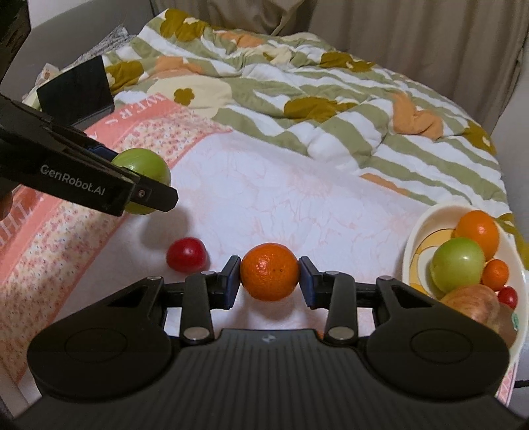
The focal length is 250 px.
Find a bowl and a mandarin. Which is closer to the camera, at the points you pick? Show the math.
Bowl: at (413, 245), depth ≈ 18.6 cm
Mandarin: at (269, 272), depth ≈ 12.4 cm
Comparison: 12.4 < 18.6
Closer: mandarin
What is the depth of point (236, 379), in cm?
4.2
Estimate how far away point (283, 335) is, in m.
0.06
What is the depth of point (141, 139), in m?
0.30
